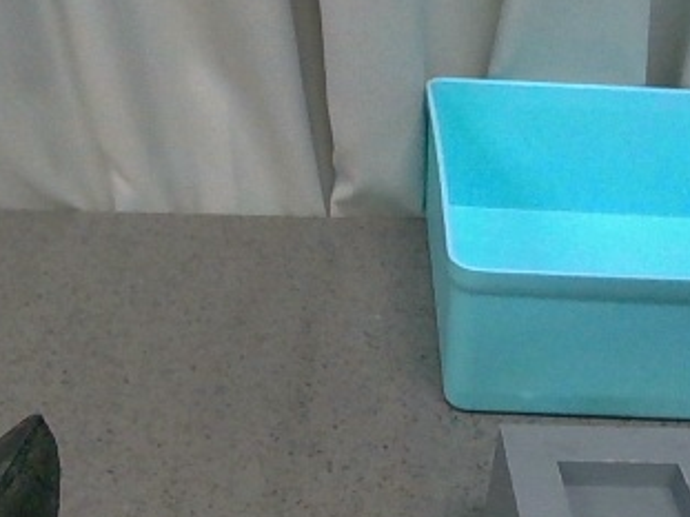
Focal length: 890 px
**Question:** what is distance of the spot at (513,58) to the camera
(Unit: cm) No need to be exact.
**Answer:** About 62 centimetres.

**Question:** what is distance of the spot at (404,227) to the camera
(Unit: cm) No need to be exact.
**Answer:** About 65 centimetres.

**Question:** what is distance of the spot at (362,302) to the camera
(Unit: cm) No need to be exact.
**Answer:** About 57 centimetres.

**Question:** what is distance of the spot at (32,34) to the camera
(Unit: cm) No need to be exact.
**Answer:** About 60 centimetres.

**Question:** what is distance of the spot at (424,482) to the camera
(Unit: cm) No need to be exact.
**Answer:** About 44 centimetres.

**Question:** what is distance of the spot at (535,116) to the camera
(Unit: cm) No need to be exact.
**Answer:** About 63 centimetres.

